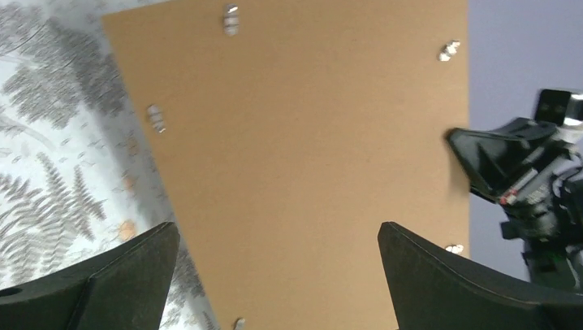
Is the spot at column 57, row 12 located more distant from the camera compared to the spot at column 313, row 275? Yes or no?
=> no
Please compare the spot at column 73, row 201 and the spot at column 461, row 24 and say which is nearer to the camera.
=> the spot at column 73, row 201
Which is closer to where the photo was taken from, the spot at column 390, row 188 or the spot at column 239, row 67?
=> the spot at column 239, row 67
